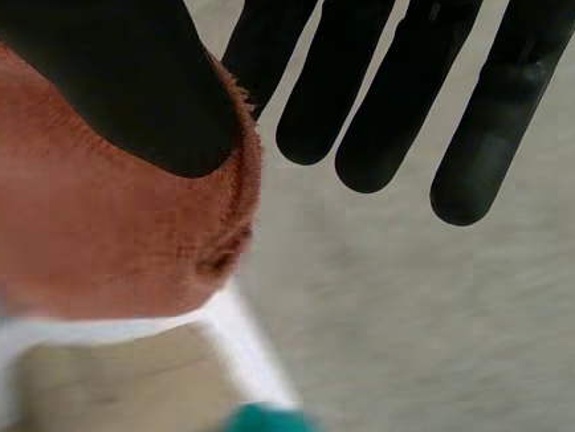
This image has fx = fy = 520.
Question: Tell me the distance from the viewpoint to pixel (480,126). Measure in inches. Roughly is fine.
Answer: I'd say 4 inches.

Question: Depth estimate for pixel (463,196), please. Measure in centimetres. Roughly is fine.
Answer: Its depth is about 11 centimetres.

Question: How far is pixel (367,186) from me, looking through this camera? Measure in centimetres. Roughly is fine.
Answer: Somewhere near 13 centimetres.

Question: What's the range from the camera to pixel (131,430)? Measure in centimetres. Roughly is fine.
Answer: Roughly 34 centimetres from the viewpoint.

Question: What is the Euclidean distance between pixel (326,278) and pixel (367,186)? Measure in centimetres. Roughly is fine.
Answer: About 57 centimetres, straight-line.

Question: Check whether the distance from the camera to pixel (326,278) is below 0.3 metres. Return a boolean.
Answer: false

